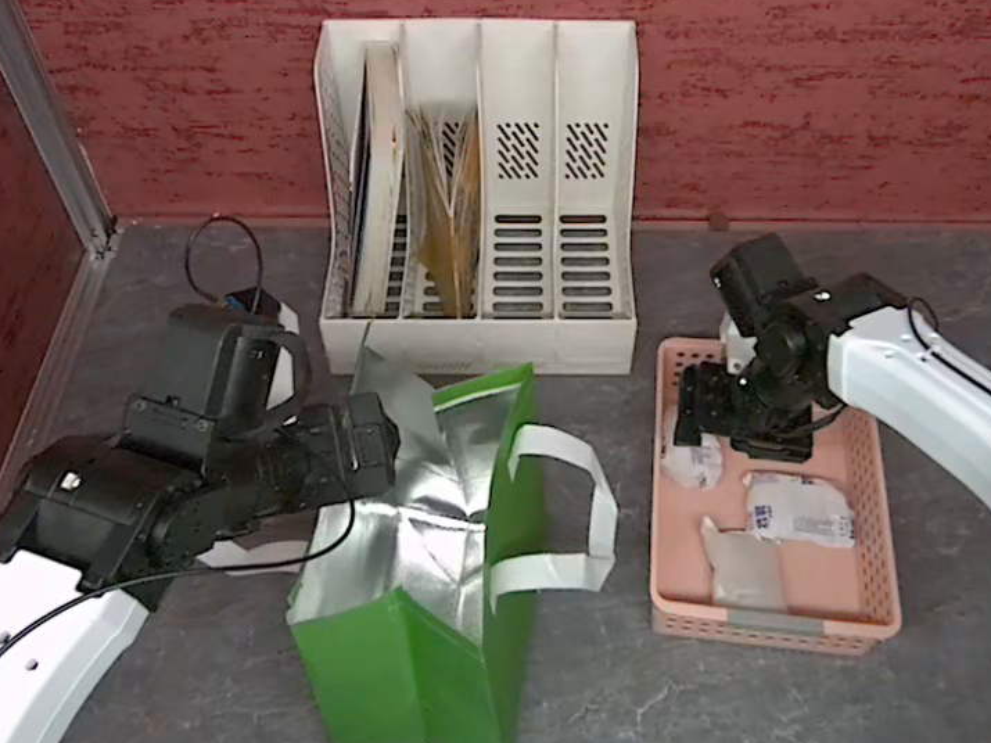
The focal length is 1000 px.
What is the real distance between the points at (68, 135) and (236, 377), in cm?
74.2
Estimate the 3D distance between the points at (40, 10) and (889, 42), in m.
0.89
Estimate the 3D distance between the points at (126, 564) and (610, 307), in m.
0.76
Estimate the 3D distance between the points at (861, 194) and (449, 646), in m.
0.83
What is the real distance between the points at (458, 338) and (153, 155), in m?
0.45
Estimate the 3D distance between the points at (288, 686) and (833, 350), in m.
0.55
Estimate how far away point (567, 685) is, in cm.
88.4
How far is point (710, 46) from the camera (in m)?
1.07
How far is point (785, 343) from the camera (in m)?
0.69
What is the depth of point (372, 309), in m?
1.13
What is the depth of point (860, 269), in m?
1.20
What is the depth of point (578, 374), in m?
1.10
